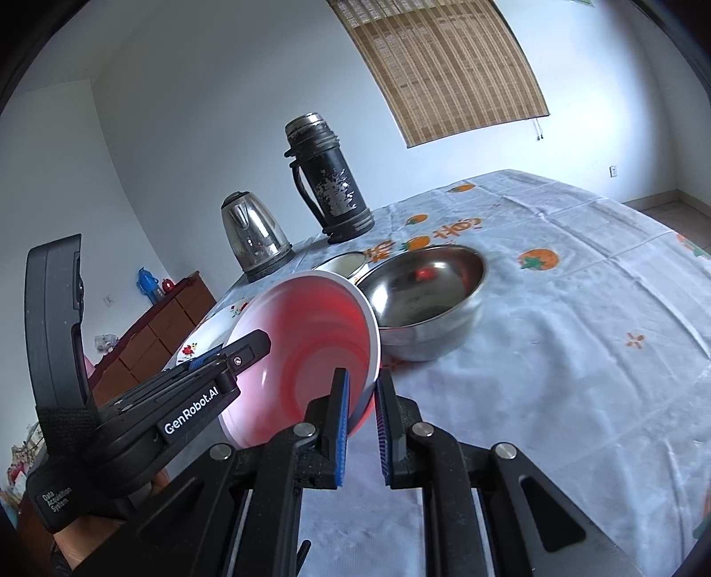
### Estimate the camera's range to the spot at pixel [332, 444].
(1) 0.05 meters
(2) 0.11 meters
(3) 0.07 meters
3

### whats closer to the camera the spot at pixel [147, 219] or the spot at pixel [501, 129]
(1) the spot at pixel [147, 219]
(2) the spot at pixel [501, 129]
2

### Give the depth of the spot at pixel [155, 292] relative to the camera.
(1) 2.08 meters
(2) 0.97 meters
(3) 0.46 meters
1

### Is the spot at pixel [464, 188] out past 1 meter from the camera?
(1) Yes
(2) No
2

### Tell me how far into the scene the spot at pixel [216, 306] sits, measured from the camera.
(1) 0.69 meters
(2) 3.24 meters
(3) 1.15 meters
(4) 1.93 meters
1

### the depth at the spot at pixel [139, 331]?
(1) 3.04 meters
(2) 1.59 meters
2

